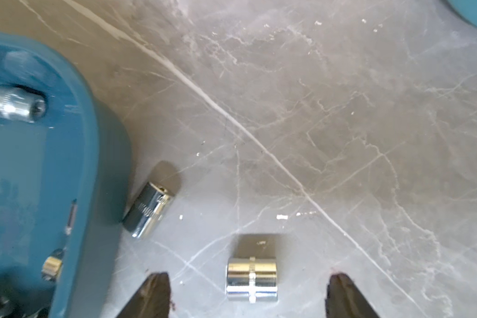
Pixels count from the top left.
Relative to the camera, the shiny metal socket at [252, 276] sits at a depth of 159 mm.
The lateral shift required before the jaws line up with the shiny metal socket at [252, 276] is 6 mm to the right.
